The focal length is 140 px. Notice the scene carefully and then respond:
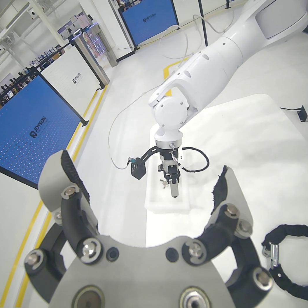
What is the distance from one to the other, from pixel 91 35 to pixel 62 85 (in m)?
2.489

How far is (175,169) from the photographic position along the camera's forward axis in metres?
0.404

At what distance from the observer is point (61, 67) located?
7.877ft

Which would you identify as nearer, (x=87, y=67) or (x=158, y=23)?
(x=87, y=67)

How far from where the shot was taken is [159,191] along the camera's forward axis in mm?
557

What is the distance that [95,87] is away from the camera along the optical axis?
3.352 metres

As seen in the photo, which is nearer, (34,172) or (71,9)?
(34,172)

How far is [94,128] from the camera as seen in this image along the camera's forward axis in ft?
8.116

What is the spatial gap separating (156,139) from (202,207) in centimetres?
29.1

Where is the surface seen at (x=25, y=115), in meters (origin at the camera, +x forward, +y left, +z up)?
(1.677, 1.705, 0.511)

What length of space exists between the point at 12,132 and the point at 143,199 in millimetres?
1760

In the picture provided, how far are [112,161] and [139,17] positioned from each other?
4645mm

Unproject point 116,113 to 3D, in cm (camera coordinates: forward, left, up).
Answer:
(248.9, 67.3, 74.2)

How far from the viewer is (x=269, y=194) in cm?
43.4

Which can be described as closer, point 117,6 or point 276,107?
point 276,107

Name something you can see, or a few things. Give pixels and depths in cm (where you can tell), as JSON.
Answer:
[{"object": "foam tray", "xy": [166, 208], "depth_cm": 48.0}, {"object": "lock", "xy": [295, 262]}]

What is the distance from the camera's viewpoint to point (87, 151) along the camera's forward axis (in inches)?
83.32

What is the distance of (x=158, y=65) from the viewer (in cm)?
302.3
